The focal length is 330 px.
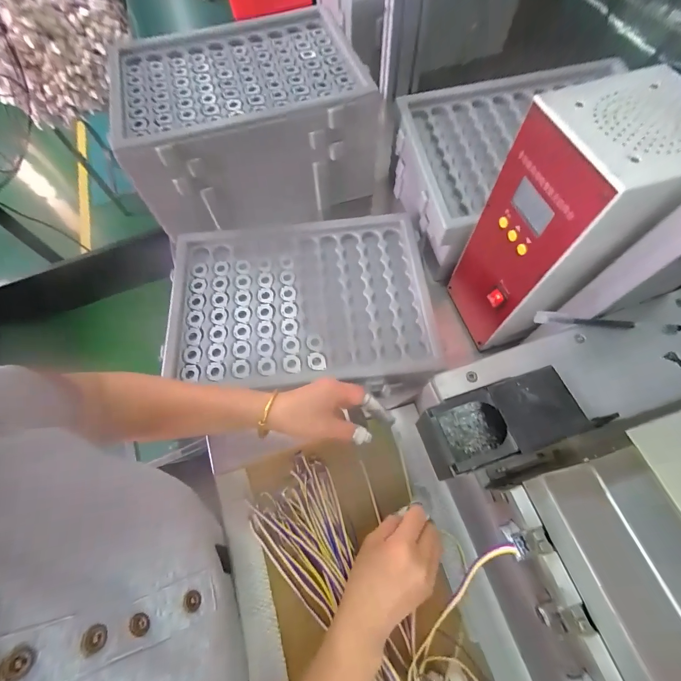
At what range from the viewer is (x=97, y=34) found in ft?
3.514

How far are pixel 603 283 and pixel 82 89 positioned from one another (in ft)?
5.439

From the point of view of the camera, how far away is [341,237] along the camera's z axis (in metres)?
0.565

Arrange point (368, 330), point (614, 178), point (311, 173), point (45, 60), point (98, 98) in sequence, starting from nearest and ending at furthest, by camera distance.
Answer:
point (614, 178) → point (368, 330) → point (311, 173) → point (45, 60) → point (98, 98)

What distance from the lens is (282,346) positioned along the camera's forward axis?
479 millimetres

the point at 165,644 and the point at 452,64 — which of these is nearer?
the point at 165,644

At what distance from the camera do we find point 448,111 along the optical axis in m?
0.562

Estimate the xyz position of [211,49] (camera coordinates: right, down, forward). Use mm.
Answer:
(-227, -514, 579)

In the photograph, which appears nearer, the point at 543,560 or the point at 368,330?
the point at 543,560

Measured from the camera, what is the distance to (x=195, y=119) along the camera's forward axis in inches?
19.21

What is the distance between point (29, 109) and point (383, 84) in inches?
56.51

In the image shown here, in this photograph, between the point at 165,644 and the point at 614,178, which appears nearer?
the point at 165,644

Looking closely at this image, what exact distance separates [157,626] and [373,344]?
364 mm

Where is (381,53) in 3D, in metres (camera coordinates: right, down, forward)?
(0.097, -0.685, 0.781)

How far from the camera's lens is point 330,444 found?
0.417m

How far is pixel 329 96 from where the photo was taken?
0.505 m

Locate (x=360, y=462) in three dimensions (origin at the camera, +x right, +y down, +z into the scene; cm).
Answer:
(2.5, 15.3, 41.1)

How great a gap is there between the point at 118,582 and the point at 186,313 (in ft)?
1.239

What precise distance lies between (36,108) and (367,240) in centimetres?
159.5

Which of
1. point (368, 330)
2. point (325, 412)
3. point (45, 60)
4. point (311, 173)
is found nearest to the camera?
point (325, 412)

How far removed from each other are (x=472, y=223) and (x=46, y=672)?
53.3 centimetres

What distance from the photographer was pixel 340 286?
52.3 cm

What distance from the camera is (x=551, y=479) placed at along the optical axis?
0.235 metres
